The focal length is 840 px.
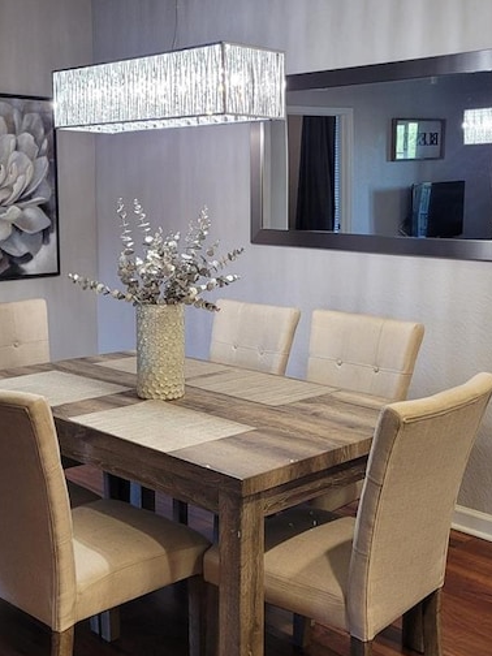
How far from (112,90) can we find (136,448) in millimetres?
1178

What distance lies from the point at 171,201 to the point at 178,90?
2.26 meters

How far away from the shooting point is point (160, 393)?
109 inches

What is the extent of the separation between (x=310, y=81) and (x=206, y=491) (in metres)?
2.43

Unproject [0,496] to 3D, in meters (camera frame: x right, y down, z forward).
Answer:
(-0.61, 0.42, 2.10)

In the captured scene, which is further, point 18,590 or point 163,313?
point 163,313

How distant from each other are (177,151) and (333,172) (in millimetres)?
1146

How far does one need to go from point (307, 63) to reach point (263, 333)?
1.41 m

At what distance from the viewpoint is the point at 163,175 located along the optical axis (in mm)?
4794

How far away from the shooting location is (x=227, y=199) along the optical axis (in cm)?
444

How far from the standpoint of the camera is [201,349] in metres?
4.70

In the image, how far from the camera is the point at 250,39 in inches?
166

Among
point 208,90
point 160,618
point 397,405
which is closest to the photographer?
point 397,405

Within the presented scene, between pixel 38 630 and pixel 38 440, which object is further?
pixel 38 630

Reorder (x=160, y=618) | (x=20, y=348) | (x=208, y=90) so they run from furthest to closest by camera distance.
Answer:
(x=20, y=348) → (x=160, y=618) → (x=208, y=90)

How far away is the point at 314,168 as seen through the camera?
3.99m

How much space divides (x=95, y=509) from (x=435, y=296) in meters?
1.76

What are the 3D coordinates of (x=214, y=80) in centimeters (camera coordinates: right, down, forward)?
(-9, -72, 242)

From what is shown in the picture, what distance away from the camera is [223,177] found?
4448mm

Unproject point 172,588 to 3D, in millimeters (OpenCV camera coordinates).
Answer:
(-272, 963, 3124)

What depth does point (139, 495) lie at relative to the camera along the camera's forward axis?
334cm

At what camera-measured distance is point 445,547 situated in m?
2.28

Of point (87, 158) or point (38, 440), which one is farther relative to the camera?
point (87, 158)
